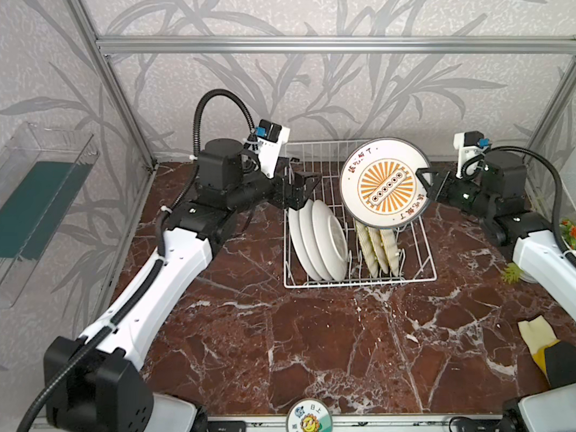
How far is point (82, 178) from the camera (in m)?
0.766
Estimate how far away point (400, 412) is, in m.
0.793
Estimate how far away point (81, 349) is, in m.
0.408
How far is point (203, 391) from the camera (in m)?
0.817
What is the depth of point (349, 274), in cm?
95.1
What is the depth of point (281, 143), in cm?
67.2
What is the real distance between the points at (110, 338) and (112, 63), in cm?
81.8
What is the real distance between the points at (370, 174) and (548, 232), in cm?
37.2
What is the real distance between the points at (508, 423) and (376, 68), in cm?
82.9
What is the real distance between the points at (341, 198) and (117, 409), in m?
0.554
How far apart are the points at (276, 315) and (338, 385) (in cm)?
20.5
